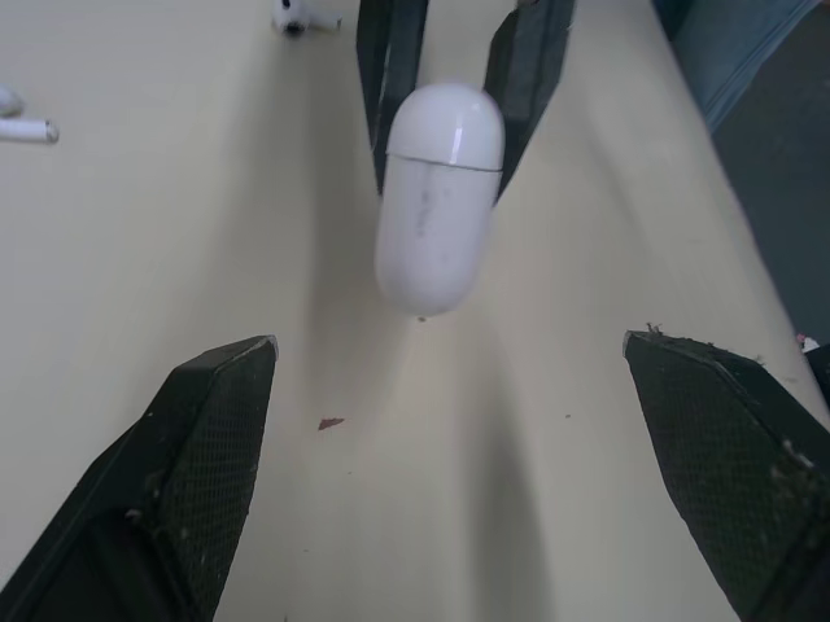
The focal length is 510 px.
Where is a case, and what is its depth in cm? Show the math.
Position in the image: (438, 193)
Edge pixels: (425, 315), (454, 83)
Span in the image = sqrt((454 - 425)^2 + (315 - 83)^2) = 234 px
True span ≈ 4.3 cm
Distance = focal length * true span / span in the image = 510 * 4.3 / 234 = 9.4 cm
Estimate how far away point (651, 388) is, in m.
0.090
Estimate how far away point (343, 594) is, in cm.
11.7
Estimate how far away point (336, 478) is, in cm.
13.4
